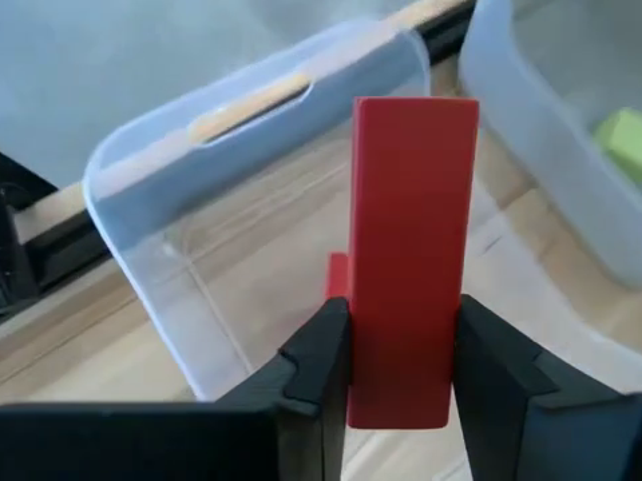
**Question:** I need the width of the red block seen at (415,132). Reply in plain English.
**Answer:** Measured across, the red block seen at (415,132) comes to 24mm.

**Question:** Estimate the physical length of the red block seen at (415,132) from the picture. Reply in plain English.
**Answer:** The physical length of the red block seen at (415,132) comes to roughly 73mm.

